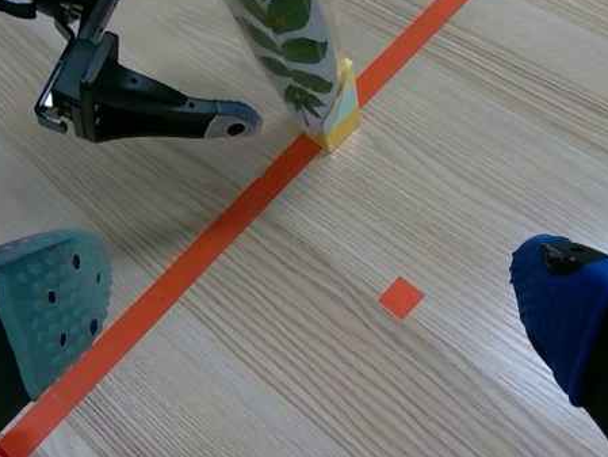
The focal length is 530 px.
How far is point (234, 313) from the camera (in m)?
0.321
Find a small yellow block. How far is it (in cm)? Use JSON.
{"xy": [340, 117], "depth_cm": 34.0}
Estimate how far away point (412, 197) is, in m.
0.343
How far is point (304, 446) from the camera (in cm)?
28.8
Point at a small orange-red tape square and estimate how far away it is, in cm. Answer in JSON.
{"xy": [400, 296], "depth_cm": 31.8}
